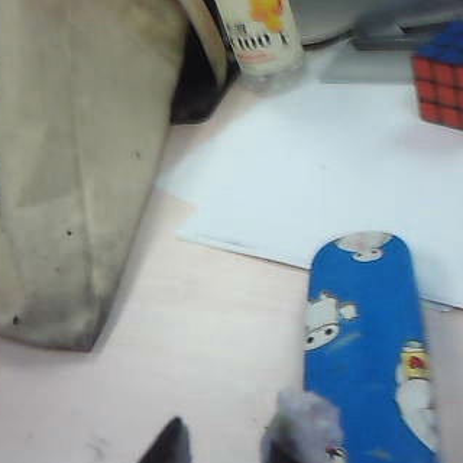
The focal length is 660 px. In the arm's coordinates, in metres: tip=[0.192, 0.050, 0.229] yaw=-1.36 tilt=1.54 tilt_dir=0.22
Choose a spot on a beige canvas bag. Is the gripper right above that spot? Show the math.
Beige canvas bag: at (49, 145)
Spot straight below the gripper: below the image
Offset right in the image ≈ -0.207 m
Offset up in the image ≈ 0.347 m
Image right, in the arm's axes = (cos(yaw), sin(yaw)) = (cos(-1.36), sin(-1.36)) = (0.209, -0.978)
Image up, in the arm's axes = (-sin(yaw), cos(yaw)) = (0.978, 0.209)
Move = offset right * image right + offset up * image up = -0.207 * (0.209, -0.978) + 0.347 * (0.978, 0.209) = (0.296, 0.275) m
Goal = tip + move = (0.192, 0.050) + (0.296, 0.275) = (0.488, 0.325) m
Length of the move = sqrt(0.296^2 + 0.275^2) = 0.404 m
Lined up (within 0.02 m)? 0.404 >= 0.02, so no
